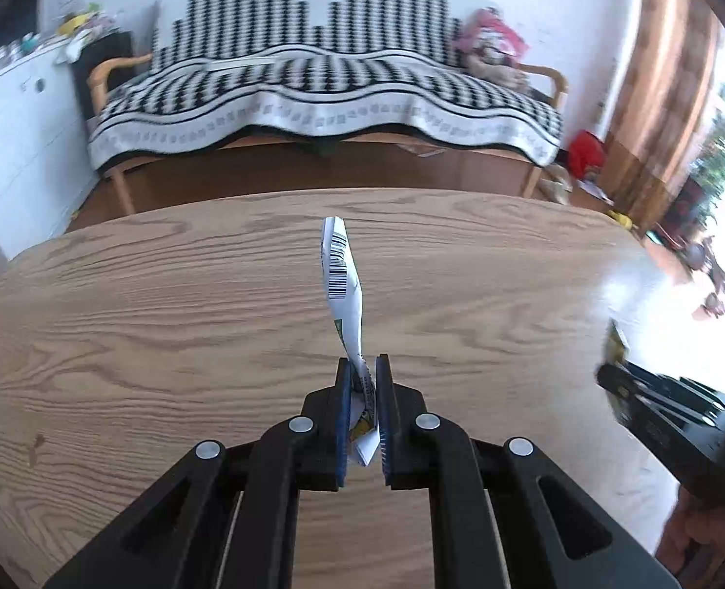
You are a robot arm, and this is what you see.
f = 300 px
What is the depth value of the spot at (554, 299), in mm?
267 millimetres
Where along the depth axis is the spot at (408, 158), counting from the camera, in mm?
1334 millimetres
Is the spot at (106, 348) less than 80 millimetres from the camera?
no
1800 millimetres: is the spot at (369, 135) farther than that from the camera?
no
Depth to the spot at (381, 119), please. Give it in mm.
746 millimetres
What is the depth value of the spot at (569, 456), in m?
0.169 metres
